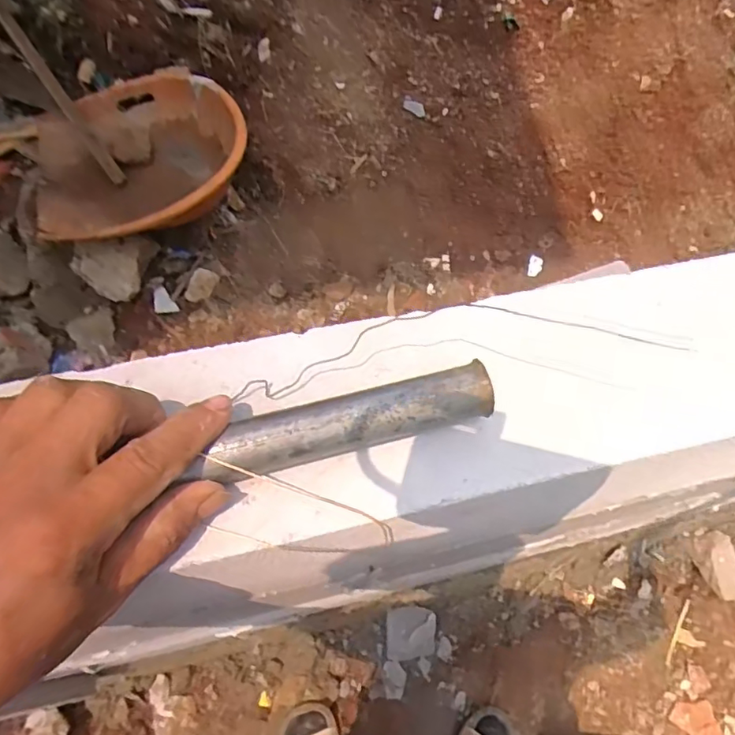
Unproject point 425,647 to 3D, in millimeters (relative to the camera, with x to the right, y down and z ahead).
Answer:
(117, 566, 1127)

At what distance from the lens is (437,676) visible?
1118 millimetres

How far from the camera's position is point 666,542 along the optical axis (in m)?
1.204

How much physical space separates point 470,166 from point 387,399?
1176mm

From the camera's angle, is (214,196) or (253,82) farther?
(253,82)

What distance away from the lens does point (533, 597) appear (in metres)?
1.167

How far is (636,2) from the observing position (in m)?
1.289

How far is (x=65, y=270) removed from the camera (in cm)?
114.1

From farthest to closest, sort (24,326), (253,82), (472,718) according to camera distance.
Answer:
(253,82), (24,326), (472,718)

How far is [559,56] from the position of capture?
4.221 ft

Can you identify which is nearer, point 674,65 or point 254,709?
point 254,709

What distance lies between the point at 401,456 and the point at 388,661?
1.025m

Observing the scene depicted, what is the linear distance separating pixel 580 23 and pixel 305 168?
71.4 centimetres

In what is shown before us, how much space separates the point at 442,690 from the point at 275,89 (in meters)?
1.365

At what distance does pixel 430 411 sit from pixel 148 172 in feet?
3.845

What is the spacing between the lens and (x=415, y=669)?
44.07 inches

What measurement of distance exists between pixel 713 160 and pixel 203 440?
143.8cm

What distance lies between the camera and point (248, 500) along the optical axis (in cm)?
24.2

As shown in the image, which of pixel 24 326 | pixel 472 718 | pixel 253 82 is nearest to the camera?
pixel 472 718

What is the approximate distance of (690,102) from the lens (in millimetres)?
1270

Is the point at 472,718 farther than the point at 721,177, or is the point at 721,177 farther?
the point at 721,177

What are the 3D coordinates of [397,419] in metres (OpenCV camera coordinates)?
(0.013, 0.022, 0.237)

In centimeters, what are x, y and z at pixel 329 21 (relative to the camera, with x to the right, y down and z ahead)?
(-9.1, -82.6, 132.9)
